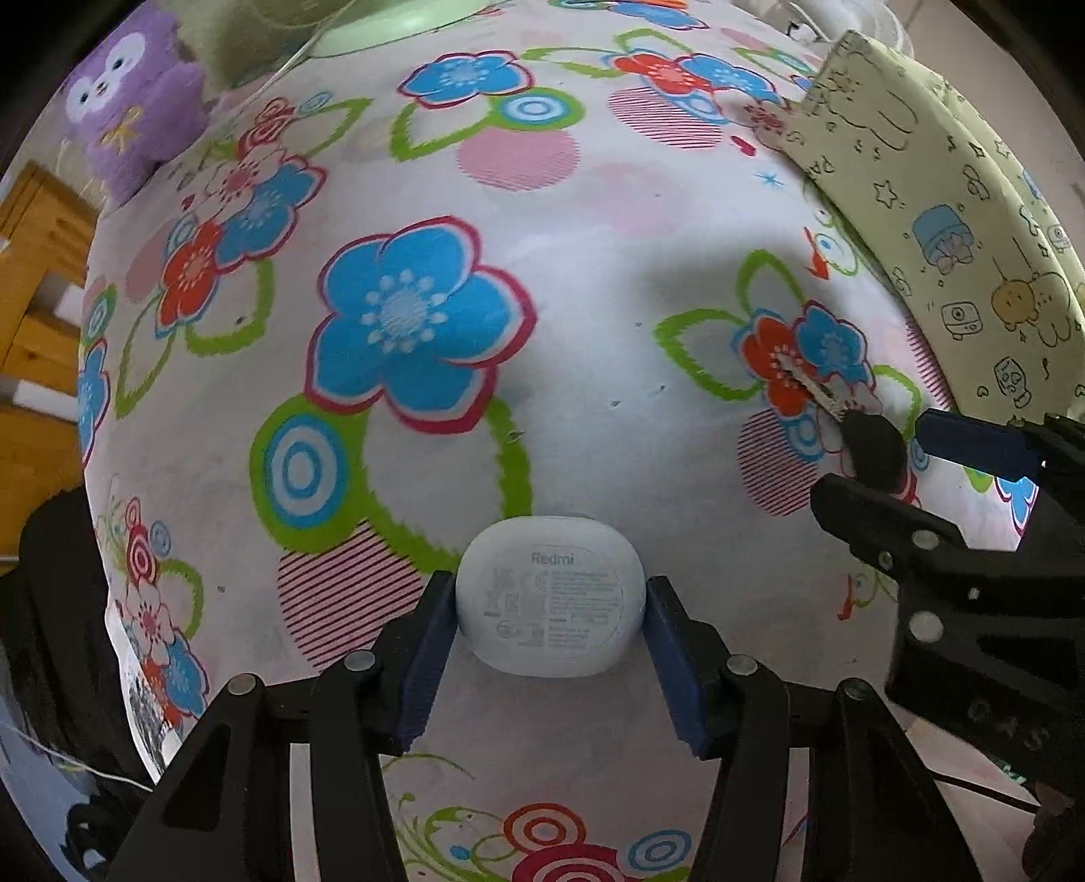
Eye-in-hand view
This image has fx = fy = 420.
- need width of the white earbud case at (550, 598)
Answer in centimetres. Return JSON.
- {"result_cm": 5.1}
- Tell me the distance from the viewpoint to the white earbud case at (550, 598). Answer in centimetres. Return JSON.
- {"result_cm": 10.4}
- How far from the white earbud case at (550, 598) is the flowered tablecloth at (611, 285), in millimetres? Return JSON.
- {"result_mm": 108}
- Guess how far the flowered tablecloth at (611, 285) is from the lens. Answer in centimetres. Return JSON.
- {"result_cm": 13.8}
